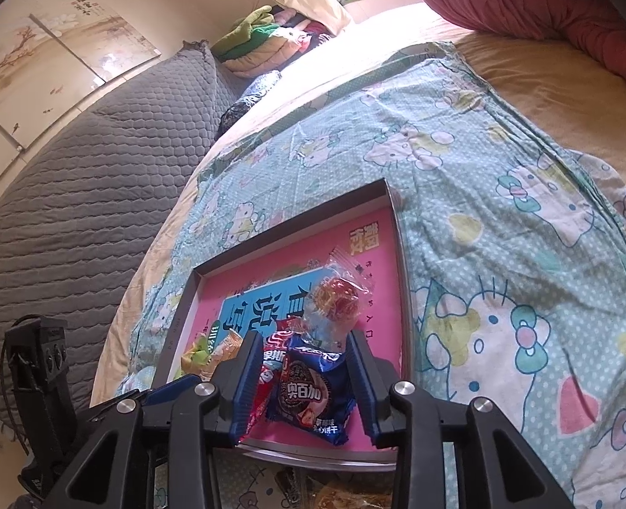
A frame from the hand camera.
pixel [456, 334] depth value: 150 mm
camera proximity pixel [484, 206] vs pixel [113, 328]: pixel [484, 206]
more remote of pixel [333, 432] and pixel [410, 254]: pixel [410, 254]
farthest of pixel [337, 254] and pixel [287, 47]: pixel [287, 47]
